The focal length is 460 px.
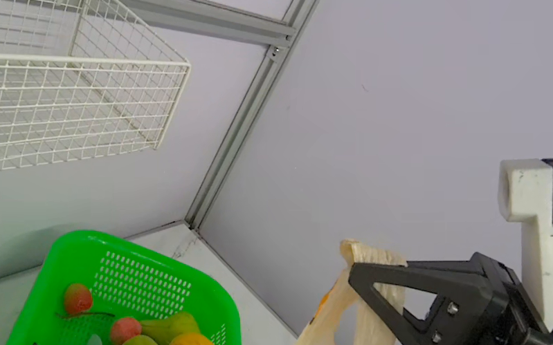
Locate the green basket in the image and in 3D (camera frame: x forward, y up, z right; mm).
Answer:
(76, 249), at (580, -96, -266)

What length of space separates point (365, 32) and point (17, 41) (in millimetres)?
530

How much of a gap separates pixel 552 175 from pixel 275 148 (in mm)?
624

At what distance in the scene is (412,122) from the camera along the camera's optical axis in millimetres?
766

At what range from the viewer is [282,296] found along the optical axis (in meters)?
0.905

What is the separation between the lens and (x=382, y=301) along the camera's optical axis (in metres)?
0.320

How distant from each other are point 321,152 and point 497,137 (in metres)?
0.264

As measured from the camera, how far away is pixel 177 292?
0.653m

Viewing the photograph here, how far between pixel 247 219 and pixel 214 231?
85mm

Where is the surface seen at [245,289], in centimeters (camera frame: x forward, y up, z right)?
(85.6, -20.5, -6.3)

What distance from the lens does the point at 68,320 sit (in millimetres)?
582

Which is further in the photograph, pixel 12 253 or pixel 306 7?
pixel 306 7

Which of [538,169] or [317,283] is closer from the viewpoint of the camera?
[538,169]

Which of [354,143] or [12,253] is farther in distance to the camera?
[354,143]

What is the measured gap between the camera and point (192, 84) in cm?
71.8

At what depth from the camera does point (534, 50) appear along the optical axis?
0.686 m

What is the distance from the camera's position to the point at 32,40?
1.449 ft

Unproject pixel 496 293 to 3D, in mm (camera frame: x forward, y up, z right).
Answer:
(293, -68, 127)
